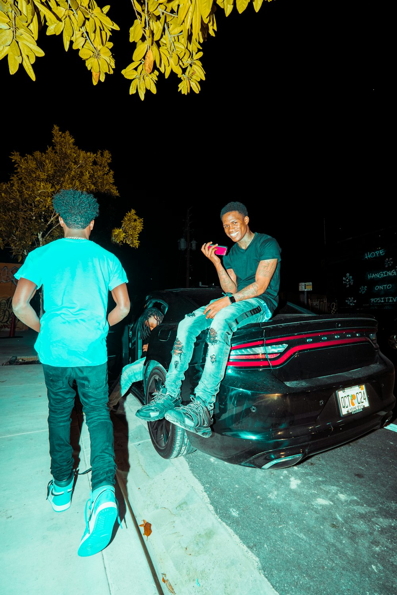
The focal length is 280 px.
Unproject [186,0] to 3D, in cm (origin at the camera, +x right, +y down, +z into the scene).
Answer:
(-7, -178, 166)

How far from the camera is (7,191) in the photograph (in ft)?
20.6

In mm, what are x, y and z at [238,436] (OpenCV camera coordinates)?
(263, 910, 1811)

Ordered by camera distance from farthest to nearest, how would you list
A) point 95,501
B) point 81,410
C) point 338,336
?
point 81,410 → point 338,336 → point 95,501

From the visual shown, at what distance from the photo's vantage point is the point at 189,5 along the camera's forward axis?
5.51 ft

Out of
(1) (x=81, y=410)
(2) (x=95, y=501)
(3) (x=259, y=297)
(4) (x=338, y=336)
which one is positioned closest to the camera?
(2) (x=95, y=501)

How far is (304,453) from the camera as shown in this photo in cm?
175

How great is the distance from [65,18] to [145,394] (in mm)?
3145

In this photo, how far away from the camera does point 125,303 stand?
2.06m

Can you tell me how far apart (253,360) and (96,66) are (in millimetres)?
2413

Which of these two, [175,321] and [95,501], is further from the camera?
[175,321]

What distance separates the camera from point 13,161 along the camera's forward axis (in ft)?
21.3

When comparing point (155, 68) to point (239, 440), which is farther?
point (155, 68)

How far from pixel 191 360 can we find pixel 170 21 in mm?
2457

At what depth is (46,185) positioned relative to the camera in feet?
19.7

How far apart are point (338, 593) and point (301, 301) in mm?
22187

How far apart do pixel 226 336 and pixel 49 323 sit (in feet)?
3.94

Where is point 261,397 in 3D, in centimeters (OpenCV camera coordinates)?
(40, 63, 176)

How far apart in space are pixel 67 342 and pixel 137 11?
2.35m

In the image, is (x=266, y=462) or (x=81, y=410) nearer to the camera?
(x=266, y=462)

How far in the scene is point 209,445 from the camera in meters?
1.99

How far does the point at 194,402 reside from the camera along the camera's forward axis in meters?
2.01

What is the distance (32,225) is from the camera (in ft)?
21.5
